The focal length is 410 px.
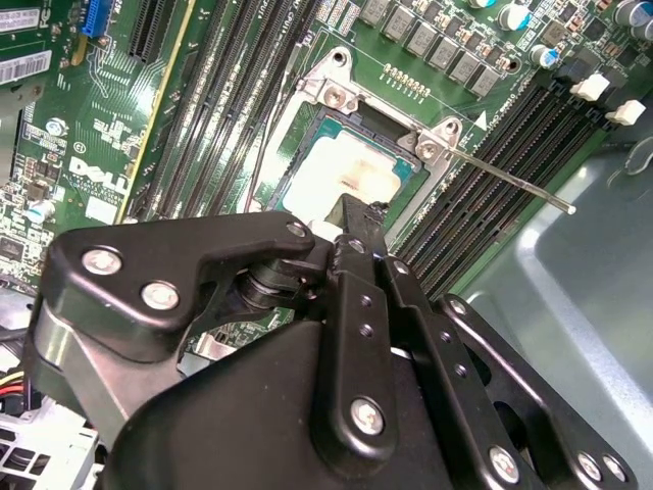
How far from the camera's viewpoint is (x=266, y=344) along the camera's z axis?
0.249 feet

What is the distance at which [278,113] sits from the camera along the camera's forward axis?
169 millimetres

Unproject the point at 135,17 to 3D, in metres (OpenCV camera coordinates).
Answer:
(-0.072, -0.085, 0.151)

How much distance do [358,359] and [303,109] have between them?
0.405 feet

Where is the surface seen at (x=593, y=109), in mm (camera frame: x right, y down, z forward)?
(104, -52, 155)

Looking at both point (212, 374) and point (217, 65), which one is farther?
point (217, 65)

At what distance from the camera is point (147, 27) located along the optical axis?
0.473ft

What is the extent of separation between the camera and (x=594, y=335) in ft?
0.49

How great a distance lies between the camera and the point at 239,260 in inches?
3.66

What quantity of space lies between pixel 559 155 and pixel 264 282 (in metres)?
0.15

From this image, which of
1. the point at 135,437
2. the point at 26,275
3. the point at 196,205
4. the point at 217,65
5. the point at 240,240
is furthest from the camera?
the point at 26,275

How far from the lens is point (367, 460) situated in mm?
57

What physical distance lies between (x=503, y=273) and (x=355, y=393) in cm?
16.1

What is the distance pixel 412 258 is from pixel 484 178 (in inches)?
2.08

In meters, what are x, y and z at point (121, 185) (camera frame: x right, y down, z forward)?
(-0.095, -0.027, 0.188)

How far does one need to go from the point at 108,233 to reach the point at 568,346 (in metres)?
0.16

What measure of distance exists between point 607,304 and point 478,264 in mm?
66

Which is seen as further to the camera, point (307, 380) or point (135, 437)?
point (307, 380)

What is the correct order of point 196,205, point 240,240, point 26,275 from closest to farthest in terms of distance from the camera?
point 240,240 → point 196,205 → point 26,275

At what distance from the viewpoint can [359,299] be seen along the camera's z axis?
9.3cm

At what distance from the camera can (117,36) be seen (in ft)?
0.51

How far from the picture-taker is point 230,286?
99mm

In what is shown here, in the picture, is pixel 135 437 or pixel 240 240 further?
pixel 240 240
